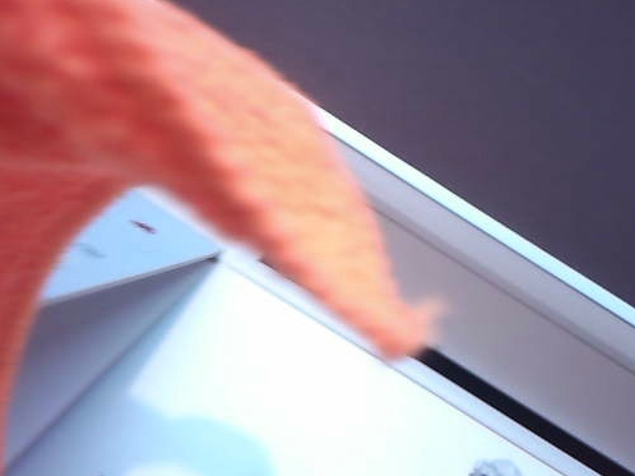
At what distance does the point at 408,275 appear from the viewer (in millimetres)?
377

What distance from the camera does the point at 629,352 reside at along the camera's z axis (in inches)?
16.23

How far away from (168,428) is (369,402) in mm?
105

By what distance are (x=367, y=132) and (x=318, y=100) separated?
40 mm

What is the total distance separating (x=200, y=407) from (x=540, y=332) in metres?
0.238

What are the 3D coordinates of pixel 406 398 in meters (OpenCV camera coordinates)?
(0.050, 0.090, 0.320)

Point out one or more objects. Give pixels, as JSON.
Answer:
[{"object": "cloth", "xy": [103, 149]}]

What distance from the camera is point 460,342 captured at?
1.174 feet

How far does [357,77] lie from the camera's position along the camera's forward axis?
1.242ft

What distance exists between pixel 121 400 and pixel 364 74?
0.240m

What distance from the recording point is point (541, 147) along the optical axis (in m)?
0.357

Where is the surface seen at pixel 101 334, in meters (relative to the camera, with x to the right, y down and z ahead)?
(-0.097, 0.044, 0.267)

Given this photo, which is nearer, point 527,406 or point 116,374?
point 116,374

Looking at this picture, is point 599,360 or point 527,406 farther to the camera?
point 599,360

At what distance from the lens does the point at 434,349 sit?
34.7 cm

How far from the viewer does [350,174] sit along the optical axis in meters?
0.415

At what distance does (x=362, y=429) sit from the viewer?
29.9 cm

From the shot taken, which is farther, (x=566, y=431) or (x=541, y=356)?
(x=541, y=356)
